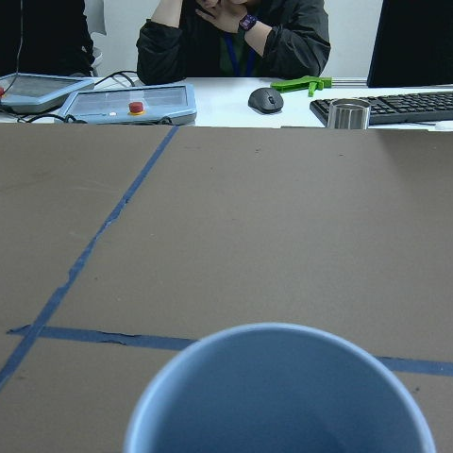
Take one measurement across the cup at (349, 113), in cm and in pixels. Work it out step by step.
Actual size ≈ 5.6 cm
Edges: (328, 113), (369, 113)
Apparent size = 369 − 328 = 41 px
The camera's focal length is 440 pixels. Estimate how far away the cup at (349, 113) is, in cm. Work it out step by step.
Distance from the camera = focal length × actual size ÷ apparent size = 440 × 5.6 ÷ 41 = 60.1 cm
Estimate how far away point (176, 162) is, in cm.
52.6
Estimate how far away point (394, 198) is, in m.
0.435
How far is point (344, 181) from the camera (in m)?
0.471
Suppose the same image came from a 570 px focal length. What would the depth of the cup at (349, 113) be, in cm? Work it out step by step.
Distance from the camera = focal length × actual size ÷ apparent size = 570 × 5.6 ÷ 41 = 77.9 cm
